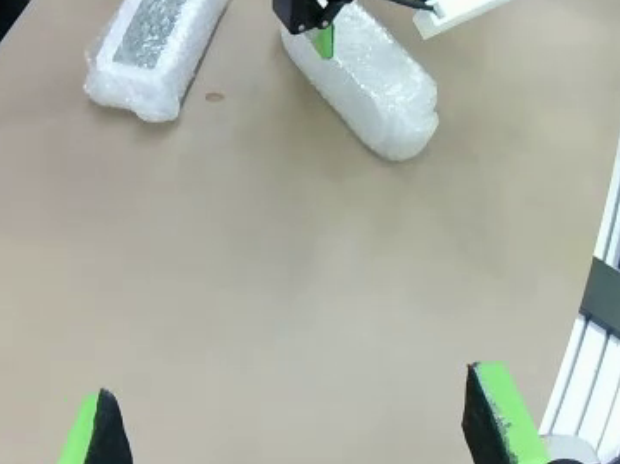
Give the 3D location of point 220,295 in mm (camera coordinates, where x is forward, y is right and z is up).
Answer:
(482, -70, -50)

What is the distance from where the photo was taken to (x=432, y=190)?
0.51m

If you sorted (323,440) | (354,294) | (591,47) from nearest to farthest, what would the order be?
(323,440)
(354,294)
(591,47)

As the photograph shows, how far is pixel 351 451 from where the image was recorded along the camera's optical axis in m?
0.45

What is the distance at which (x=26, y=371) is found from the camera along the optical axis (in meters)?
0.46

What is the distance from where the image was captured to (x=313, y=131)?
52.8 cm

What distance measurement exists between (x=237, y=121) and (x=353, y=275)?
0.17 meters

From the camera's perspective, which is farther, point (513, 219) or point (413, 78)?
point (513, 219)

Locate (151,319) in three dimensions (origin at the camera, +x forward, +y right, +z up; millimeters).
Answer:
(475, -124, -70)

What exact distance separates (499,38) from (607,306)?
30.1 centimetres

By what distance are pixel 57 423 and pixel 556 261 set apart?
0.42 metres

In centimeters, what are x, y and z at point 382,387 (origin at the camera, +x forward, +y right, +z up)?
(46.2, 5.6, -11.7)

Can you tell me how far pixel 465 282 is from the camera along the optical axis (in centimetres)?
48.8

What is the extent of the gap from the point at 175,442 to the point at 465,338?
0.773 feet

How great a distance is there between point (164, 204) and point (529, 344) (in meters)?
0.32

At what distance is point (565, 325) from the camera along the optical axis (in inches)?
18.81

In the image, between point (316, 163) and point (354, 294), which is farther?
point (316, 163)

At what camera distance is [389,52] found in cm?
46.4

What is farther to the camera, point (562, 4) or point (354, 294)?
point (562, 4)

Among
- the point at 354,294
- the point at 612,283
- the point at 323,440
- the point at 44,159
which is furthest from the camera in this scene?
the point at 612,283

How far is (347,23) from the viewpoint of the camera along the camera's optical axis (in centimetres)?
47.4

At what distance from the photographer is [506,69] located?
551 mm

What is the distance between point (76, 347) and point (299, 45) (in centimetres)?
30.6
